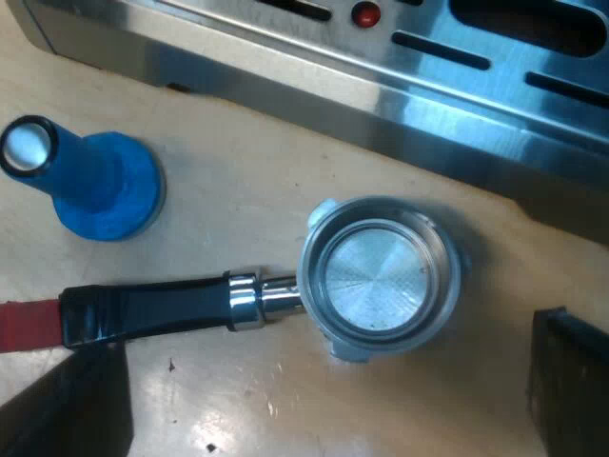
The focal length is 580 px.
### Depth reading at the spot at [56, 328]?
24.2cm.

### Depth reading at the spot at [586, 282]?
24.4cm.

### Depth reading at the spot at [390, 318]?
22.7cm.

